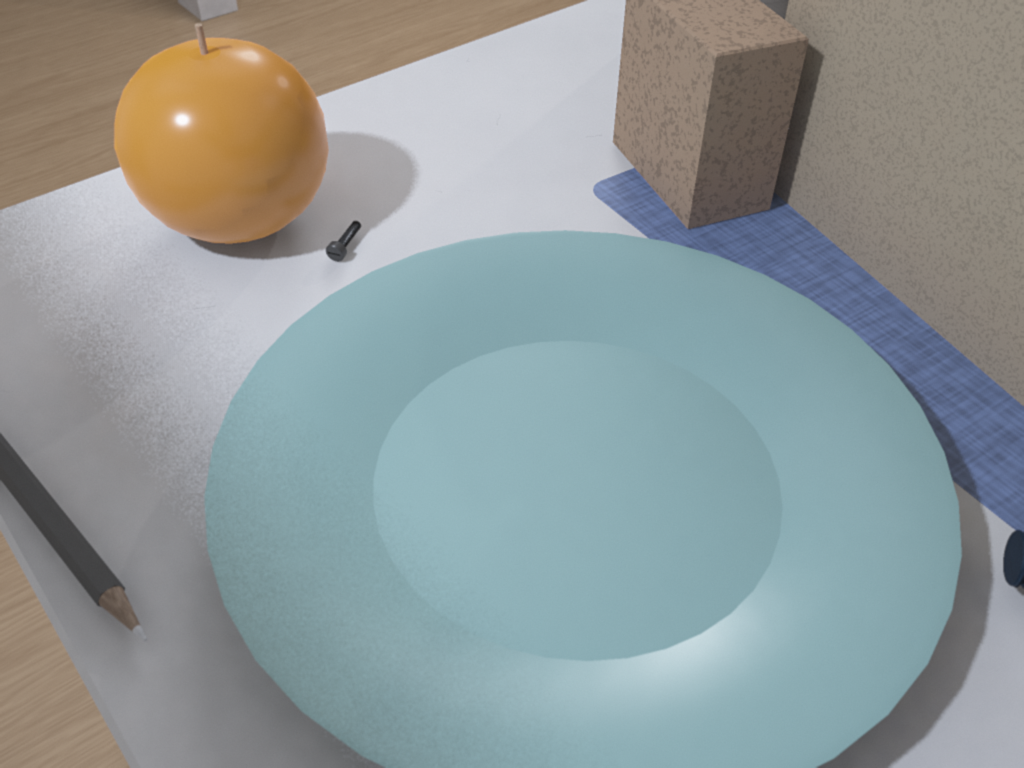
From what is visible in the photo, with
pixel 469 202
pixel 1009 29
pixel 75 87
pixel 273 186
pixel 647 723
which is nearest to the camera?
pixel 647 723

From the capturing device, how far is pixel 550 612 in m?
0.265

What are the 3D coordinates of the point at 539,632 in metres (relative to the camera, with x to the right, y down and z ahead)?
(0.007, 0.065, 0.261)

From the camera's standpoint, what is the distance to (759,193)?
39.3cm

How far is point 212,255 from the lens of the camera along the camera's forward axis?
379 mm

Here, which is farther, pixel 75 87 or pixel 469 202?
pixel 75 87

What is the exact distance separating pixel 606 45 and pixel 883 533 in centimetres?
31.6

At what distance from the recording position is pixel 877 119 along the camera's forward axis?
0.346 m

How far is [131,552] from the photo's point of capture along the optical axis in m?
0.283

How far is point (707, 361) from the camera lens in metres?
0.331

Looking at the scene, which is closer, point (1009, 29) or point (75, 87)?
point (1009, 29)

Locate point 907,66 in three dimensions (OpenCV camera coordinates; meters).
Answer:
(0.130, -0.104, 0.327)

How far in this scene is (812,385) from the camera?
316 millimetres

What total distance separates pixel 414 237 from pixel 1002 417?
0.715 feet

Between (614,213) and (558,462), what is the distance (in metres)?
0.138

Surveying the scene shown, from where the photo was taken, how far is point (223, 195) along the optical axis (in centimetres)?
34.3

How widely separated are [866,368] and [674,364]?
0.198ft
